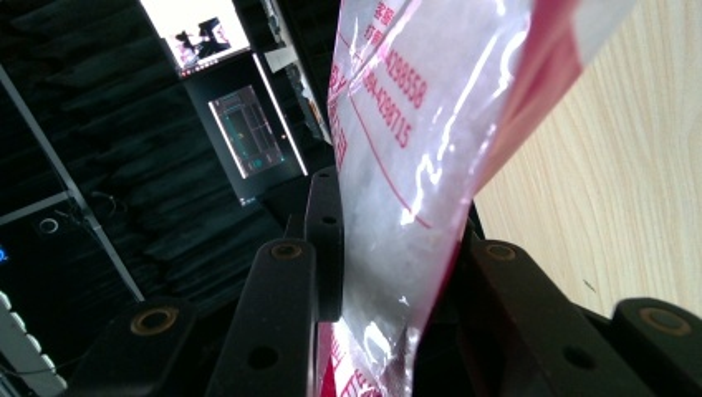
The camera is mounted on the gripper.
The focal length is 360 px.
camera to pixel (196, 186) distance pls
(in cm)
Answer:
Approx. 237.2 cm.
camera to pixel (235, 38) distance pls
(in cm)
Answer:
Approx. 178.7 cm.
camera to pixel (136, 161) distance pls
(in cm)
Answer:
Approx. 232.0 cm.
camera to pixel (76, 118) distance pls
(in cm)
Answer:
Approx. 225.0 cm.
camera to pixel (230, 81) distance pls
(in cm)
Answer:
Approx. 185.1 cm.
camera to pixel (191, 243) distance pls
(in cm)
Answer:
Approx. 243.5 cm.
